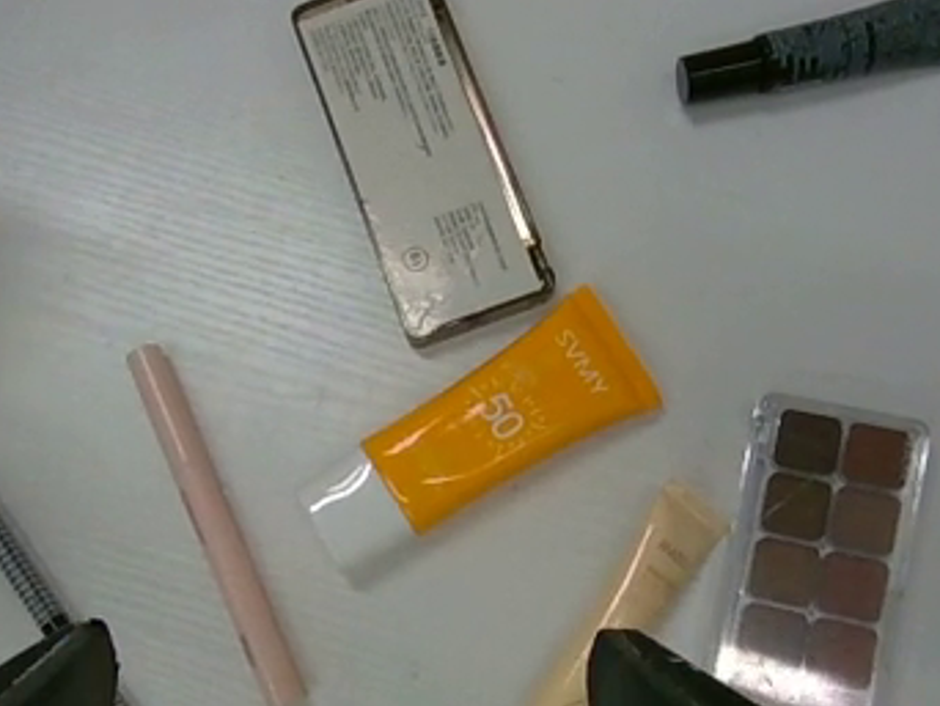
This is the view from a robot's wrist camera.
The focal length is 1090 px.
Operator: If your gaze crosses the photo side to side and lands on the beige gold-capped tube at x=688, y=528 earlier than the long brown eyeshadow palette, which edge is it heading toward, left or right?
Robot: right
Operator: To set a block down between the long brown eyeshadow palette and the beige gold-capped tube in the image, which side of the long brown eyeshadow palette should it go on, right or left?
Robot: left
